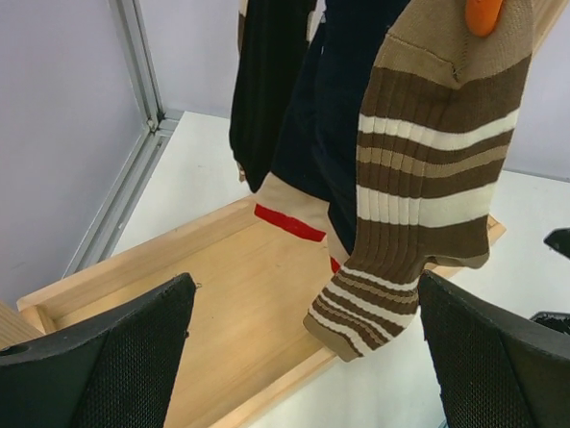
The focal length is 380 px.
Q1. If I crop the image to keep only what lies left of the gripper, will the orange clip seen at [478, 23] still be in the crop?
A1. No.

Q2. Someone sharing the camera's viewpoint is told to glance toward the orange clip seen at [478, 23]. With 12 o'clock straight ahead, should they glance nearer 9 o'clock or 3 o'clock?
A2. 3 o'clock.

